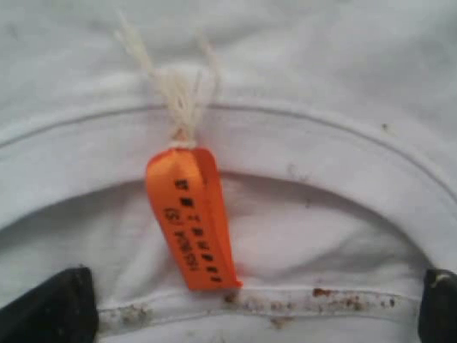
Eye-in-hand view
Tool frame: the orange tag at (x=193, y=219)'s up/down offset from the tool axis in centimetres? In the eye-in-hand camera, the up/down gap between the gripper's aim and the orange tag at (x=193, y=219) is 2.9 cm up.
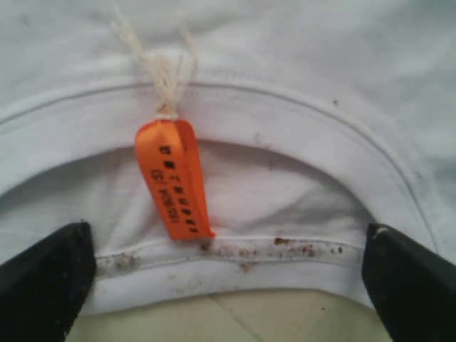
Tool frame: the collar at (x=285, y=121)'s up/down offset from the tool axis in centimetres? In the eye-in-hand camera, the up/down gap between the gripper's aim and the collar at (x=285, y=121) is 4.1 cm up.
